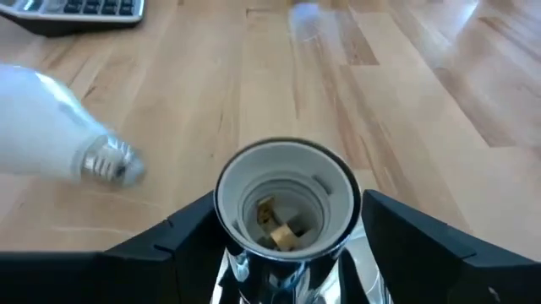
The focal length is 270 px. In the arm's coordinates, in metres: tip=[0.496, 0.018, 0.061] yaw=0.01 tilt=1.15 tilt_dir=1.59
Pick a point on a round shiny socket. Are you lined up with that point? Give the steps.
Round shiny socket: pixel (286, 203)
Where the gripper would land if it went straight down: (298, 202)
Gap right in the image ≈ -0.004 m
Gap up in the image ≈ -0.002 m
Image right, in the arm's axes = (cos(yaw), sin(yaw)) = (cos(0.01), sin(0.01)) = (1.000, 0.010)
Image up, in the arm's axes = (-sin(yaw), cos(yaw)) = (-0.010, 1.000)
Move = gap right × image right + gap up × image up = -0.004 × (1.000, 0.010) + (-0.002) × (-0.010, 1.000) = (-0.004, -0.002) m
New position = tip + move = (0.496, 0.018) + (-0.004, -0.002) = (0.492, 0.016) m
Length of the move = √((-0.004)² + (-0.002)²) = 0.004 m
Lined up (within 0.02 m)? 0.004 < 0.02, so yes
